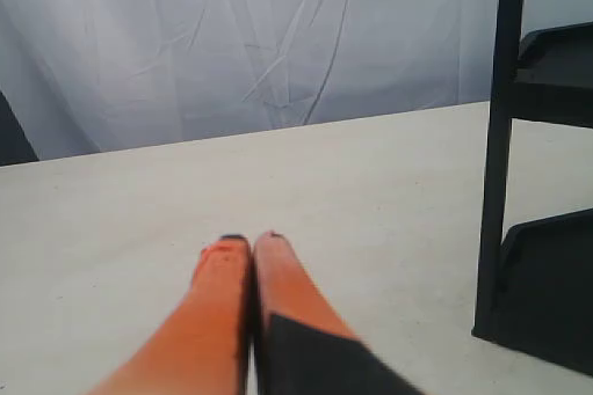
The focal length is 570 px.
Q1. How far off are the gripper fingertips from the black rack located at 503,101?
A1. roughly 247 mm

